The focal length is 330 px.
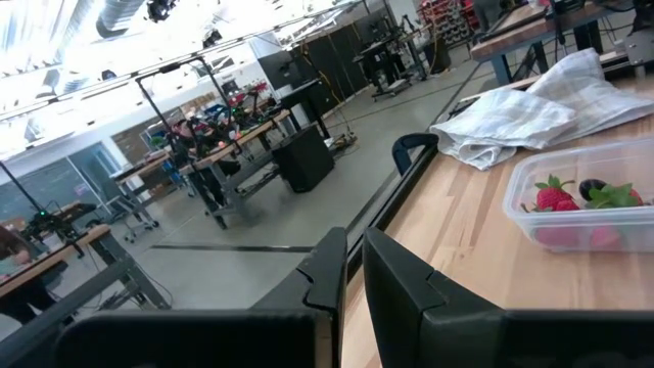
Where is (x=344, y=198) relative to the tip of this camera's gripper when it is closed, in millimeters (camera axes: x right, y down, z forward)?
(133, 88, 2978)

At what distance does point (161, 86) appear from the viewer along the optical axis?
4.267 metres

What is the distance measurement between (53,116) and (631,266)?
5874mm

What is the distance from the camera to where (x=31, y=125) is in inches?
169.49

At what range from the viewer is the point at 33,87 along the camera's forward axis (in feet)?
13.553

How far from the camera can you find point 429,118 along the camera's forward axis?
391.4 cm

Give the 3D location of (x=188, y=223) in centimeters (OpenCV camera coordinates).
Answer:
(-205.5, 52.5, 481.1)

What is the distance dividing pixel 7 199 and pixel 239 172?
267.6 cm

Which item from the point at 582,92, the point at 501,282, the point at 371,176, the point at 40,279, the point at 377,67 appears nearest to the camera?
the point at 501,282

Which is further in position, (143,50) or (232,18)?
(232,18)

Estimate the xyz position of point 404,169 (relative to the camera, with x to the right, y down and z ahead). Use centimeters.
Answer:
(15.7, -3.8, 69.6)

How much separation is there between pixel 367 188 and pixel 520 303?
2772 millimetres

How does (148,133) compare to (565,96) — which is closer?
(565,96)

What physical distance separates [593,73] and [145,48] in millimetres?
5319

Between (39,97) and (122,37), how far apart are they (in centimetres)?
130.1

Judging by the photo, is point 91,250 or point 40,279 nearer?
point 40,279

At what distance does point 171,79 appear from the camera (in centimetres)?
431.3

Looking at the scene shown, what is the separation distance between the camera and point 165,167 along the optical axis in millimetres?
5493

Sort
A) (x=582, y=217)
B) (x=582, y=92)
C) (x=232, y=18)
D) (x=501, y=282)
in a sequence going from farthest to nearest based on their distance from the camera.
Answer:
(x=232, y=18) > (x=582, y=92) > (x=501, y=282) > (x=582, y=217)

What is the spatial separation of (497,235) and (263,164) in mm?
3474

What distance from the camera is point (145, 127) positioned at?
515.2 centimetres

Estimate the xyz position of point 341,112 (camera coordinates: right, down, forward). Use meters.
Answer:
(0.228, -1.375, 6.129)

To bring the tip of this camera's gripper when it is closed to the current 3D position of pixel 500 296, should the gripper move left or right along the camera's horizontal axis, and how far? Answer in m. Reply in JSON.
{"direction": "right", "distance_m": 0.142}

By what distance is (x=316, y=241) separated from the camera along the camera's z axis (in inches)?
101.58

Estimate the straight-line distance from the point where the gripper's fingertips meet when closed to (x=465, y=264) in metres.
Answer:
0.281

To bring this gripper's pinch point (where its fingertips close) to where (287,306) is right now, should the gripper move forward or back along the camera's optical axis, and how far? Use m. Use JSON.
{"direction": "back", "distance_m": 0.051}

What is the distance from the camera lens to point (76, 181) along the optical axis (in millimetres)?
4599
